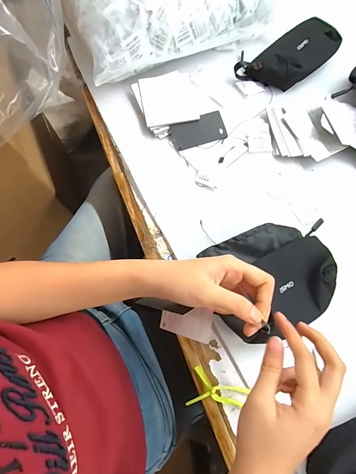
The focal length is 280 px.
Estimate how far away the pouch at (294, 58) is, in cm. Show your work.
Edges: (238, 79), (336, 28)
Physical span ≈ 20.4 cm
Span in pixels = √((336 − 238)² + (79 − 28)²) = 110 px
Distance = focal length × physical span ÷ span in pixels = 280 × 20.4 ÷ 110 = 51.9 cm
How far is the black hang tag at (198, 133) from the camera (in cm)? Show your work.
Edges: (171, 138), (224, 124)
Physical span ≈ 9.4 cm
Span in pixels = √((224 − 171)² + (138 − 124)²) = 55 px
Distance = focal length × physical span ÷ span in pixels = 280 × 9.4 ÷ 55 = 47.9 cm
